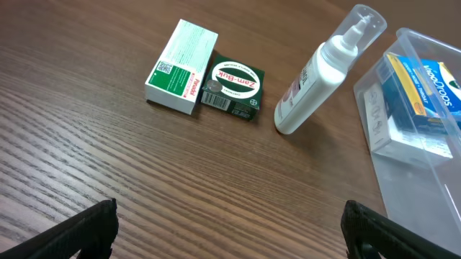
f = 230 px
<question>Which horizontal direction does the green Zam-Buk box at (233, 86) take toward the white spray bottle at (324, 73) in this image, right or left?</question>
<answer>Right.</answer>
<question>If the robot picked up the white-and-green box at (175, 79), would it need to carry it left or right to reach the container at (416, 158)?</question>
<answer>Right.</answer>
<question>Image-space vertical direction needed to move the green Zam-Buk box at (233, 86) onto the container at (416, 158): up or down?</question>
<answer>Down.</answer>
